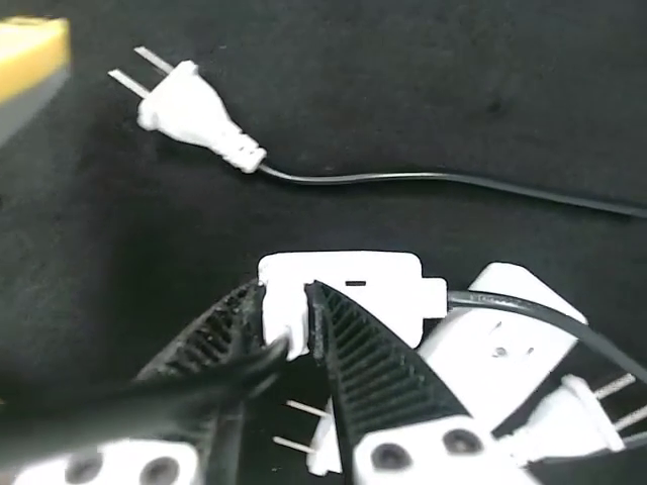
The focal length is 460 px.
I'm checking: the spot at pixel [206, 124] further than 11 in from the camera?
(A) Yes (B) No
Answer: (B) No
How much distance separates the camera from the spot at pixel [489, 286]?
(A) 5.5 in (B) 3.2 in (C) 16.6 in (D) 9.6 in
Answer: (A) 5.5 in
Depth reading at the spot at pixel [495, 264]?
(A) 5.7 in (B) 3.4 in
Answer: (A) 5.7 in
What's the spatial distance between the spot at pixel [28, 230] and the spot at pixel [489, 286]?
(A) 1.3 in (B) 6.2 in (C) 3.7 in (D) 2.2 in
Answer: (B) 6.2 in
Could you estimate how far the spot at pixel [116, 51] is from the camera?
(A) 3.3 in (B) 6.3 in (C) 1.8 in
Answer: (B) 6.3 in
